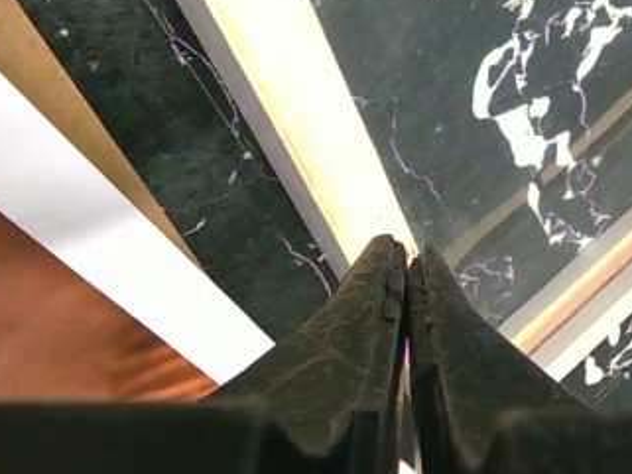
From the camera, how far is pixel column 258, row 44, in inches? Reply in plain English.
Along the camera's viewing axis, pixel column 258, row 44 is 6.0 inches out.

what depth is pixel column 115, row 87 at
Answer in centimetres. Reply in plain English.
Pixel column 115, row 87 is at a depth of 15.2 centimetres.

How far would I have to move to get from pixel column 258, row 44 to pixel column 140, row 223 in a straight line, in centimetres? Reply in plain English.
Pixel column 258, row 44 and pixel column 140, row 223 sit about 4.0 centimetres from each other.

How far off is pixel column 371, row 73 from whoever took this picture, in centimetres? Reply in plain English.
The distance between the lens and pixel column 371, row 73 is 18.3 centimetres.

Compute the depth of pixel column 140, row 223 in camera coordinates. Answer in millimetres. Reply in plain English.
Along the camera's viewing axis, pixel column 140, row 223 is 163 millimetres out.

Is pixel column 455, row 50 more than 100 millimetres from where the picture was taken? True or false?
True

